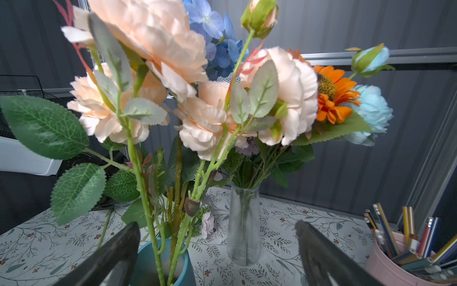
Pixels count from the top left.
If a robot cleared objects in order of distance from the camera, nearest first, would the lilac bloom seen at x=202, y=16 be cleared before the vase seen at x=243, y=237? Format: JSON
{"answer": "yes"}
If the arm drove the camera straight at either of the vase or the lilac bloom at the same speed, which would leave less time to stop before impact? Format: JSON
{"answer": "the lilac bloom"}
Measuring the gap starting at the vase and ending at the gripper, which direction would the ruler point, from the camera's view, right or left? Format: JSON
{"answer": "left"}
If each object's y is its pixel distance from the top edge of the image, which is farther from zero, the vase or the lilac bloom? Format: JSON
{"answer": "the vase"}
